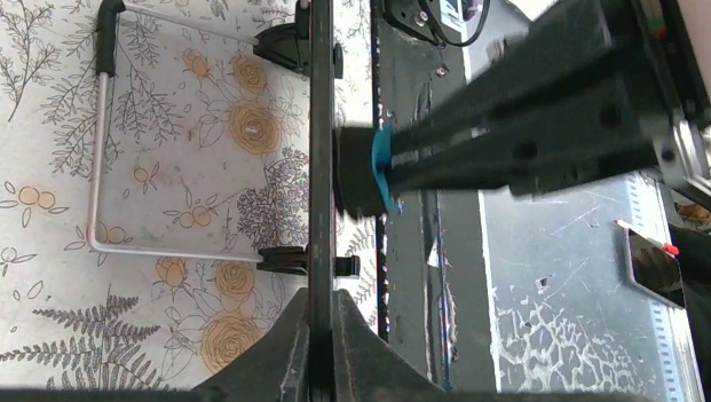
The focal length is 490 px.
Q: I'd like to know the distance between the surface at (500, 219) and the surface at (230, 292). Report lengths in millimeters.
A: 293 mm
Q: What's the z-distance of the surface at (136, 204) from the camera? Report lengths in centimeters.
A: 27.1 cm
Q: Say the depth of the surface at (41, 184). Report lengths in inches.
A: 9.6 in
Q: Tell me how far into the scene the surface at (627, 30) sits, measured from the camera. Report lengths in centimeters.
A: 16.3 cm
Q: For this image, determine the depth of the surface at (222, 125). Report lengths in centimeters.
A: 32.2 cm
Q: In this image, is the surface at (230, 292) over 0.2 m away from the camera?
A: yes
